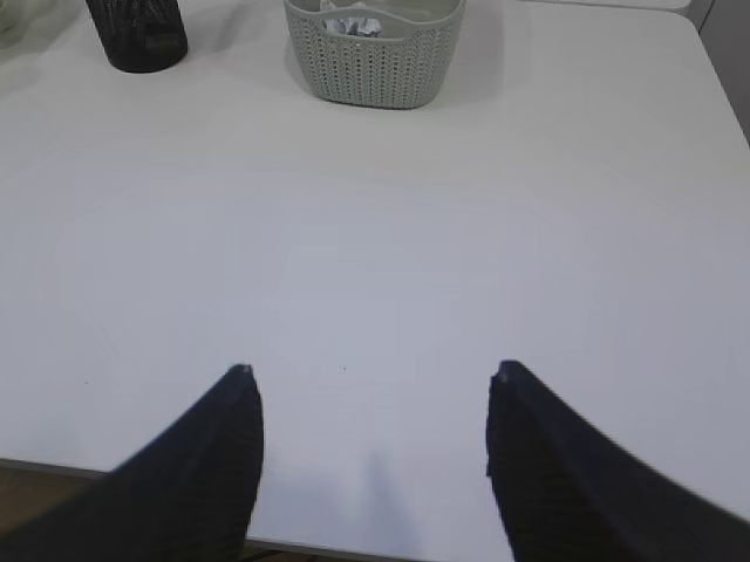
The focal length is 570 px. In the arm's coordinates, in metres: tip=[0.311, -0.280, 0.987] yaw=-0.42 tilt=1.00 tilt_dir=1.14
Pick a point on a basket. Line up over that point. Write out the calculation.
Basket: pixel (373, 49)
Going straight down, the gripper lands at: (359, 535)
Gap right in the image ≈ 0.012 m
Gap up in the image ≈ 0.360 m
Image right, in the arm's axes = (cos(yaw), sin(yaw)) = (cos(-0.42), sin(-0.42)) = (0.913, -0.408)
Image up, in the arm's axes = (-sin(yaw), cos(yaw)) = (0.408, 0.913)
Move = gap right * image right + gap up * image up = 0.012 * (0.913, -0.408) + 0.360 * (0.408, 0.913) = (0.158, 0.324) m
New position = tip + move = (0.311, -0.280) + (0.158, 0.324) = (0.469, 0.044) m
Distance to move = sqrt(0.158^2 + 0.324^2) = 0.360 m
Lined up already (within 0.02 m)? 0.360 >= 0.02, so no
